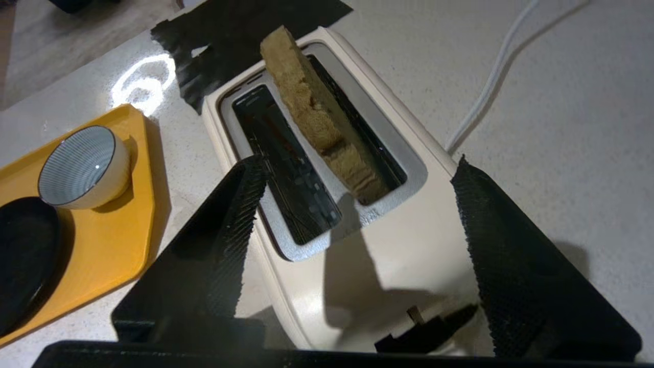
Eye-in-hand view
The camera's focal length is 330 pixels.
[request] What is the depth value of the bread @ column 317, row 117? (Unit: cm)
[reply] 14.7cm.
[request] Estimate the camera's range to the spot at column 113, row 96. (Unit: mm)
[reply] 562mm.
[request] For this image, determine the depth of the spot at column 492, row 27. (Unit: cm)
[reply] 41.1cm.
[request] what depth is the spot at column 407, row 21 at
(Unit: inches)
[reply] 17.9in.
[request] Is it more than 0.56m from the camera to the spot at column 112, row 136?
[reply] No.
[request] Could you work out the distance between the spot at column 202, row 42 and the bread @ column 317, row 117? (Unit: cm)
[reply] 51.0cm.
